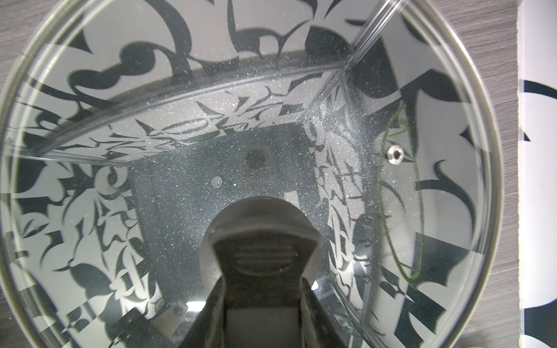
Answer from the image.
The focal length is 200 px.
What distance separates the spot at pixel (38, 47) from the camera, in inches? It's about 3.3 in away.
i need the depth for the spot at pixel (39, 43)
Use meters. Maybe 0.084 m.
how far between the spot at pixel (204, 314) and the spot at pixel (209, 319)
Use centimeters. Roughly 0.4 cm.
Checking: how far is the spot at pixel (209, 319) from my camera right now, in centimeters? It's about 6.8 cm away.
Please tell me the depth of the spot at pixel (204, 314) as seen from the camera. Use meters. Roughly 0.071 m.
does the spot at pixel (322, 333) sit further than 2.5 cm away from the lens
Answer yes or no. yes
